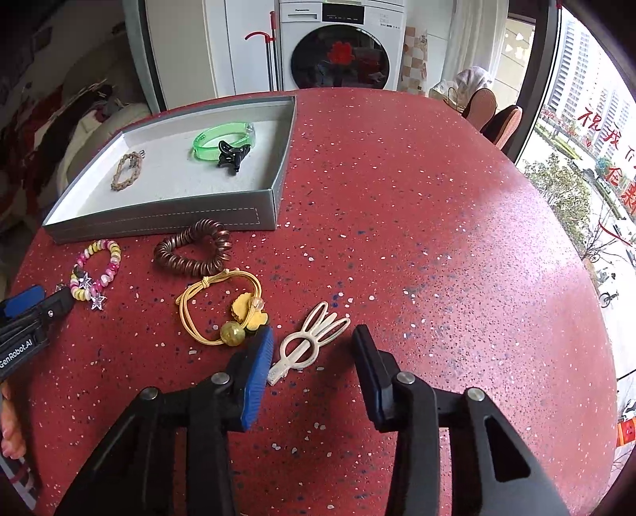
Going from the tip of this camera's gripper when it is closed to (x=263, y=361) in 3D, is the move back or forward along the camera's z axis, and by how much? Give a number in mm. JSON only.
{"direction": "back", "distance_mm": 33}

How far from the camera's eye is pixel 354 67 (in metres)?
0.889

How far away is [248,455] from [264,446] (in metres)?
0.011

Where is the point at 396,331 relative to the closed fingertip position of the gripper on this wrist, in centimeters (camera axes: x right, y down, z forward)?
(4.7, -0.2, 0.2)

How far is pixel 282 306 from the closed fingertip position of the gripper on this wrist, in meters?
0.027

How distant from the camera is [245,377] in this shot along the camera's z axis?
0.078 metres

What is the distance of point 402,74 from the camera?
92.7cm

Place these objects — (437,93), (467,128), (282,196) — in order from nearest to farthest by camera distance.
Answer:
(282,196) < (467,128) < (437,93)

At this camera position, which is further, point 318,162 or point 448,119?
point 448,119

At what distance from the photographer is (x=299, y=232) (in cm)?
17.1

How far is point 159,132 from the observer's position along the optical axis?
274 mm

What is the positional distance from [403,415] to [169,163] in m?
0.307

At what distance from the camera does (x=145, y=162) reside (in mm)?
240

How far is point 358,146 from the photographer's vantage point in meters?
0.242

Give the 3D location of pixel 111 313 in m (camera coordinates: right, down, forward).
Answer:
(-0.148, 0.031, 0.134)

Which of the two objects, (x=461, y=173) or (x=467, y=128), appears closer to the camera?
(x=461, y=173)

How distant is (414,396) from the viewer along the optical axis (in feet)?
0.216

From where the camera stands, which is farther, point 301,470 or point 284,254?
point 284,254

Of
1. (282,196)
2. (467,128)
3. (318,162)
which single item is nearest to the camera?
(282,196)

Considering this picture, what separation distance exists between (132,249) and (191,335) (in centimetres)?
10.9

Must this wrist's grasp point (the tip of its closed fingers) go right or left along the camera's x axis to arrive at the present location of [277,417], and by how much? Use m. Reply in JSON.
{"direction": "left", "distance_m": 0.018}

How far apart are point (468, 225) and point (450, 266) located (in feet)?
0.186

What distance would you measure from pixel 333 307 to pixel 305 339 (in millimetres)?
25

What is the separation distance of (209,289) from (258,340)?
6.3 cm

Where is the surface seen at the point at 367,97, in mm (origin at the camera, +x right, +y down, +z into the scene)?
(102, -319, 356)

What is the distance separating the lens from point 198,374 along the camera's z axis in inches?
4.60

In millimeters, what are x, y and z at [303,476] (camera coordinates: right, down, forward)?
(-4, 101, 89)
